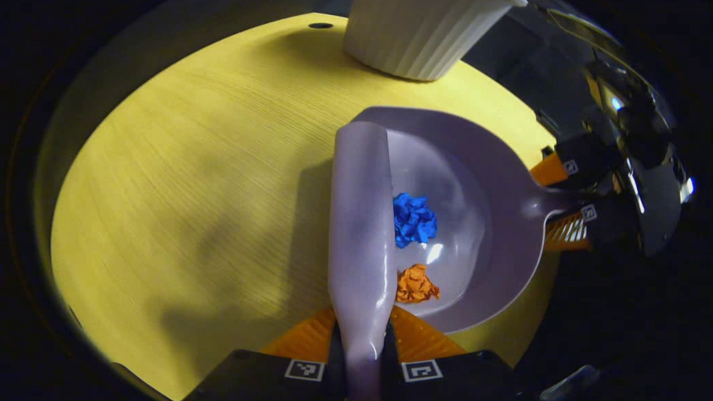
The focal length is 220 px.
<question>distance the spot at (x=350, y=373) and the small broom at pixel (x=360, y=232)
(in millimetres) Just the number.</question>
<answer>87</answer>
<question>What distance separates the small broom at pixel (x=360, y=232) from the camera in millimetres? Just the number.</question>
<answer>113</answer>
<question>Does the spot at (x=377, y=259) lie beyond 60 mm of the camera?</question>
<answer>Yep.</answer>
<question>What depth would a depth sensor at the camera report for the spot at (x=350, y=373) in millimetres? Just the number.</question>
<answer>77</answer>
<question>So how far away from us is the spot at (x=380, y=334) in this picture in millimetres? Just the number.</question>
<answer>88</answer>
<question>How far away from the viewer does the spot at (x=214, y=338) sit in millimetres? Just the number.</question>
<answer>111</answer>
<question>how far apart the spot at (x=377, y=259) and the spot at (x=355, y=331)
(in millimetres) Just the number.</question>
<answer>44</answer>
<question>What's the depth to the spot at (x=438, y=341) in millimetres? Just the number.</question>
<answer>82</answer>
